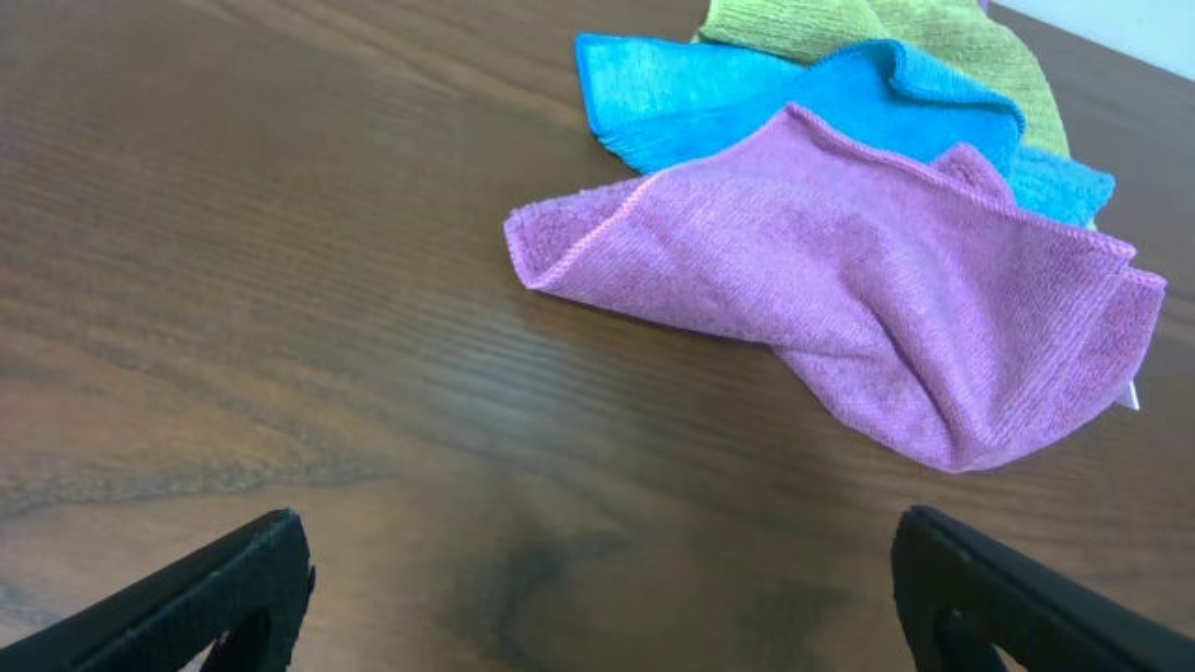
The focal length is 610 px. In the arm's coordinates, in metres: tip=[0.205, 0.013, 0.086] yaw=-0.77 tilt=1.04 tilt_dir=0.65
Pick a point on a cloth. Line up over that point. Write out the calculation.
Cloth: pixel (956, 314)
Spot straight below the gripper: (509, 636)
Offset right in the image ≈ 0.160 m
Offset up in the image ≈ 0.115 m
Image right, in the arm's axes = (cos(yaw), sin(yaw)) = (cos(-0.77), sin(-0.77)) = (0.718, -0.696)
Image up, in the arm's axes = (-sin(yaw), cos(yaw)) = (0.696, 0.718)
Move = offset right × image right + offset up × image up = 0.160 × (0.718, -0.696) + 0.115 × (0.696, 0.718) = (0.195, -0.029) m
New position = tip + move = (0.205, 0.013) + (0.195, -0.029) = (0.400, -0.016) m
Distance to move = √(0.195² + (-0.029)²) = 0.197 m
Lined up already (within 0.02 m)? 0.197 ≥ 0.02, so no
